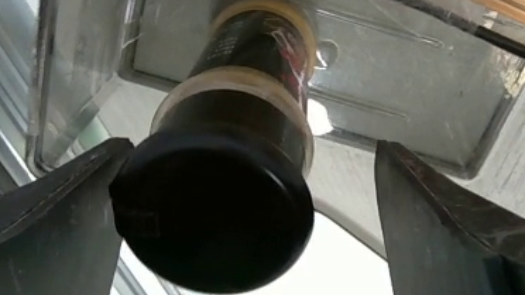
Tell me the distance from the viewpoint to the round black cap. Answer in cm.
10.9 centimetres.
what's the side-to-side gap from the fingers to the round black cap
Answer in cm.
Left by 0.6 centimetres.
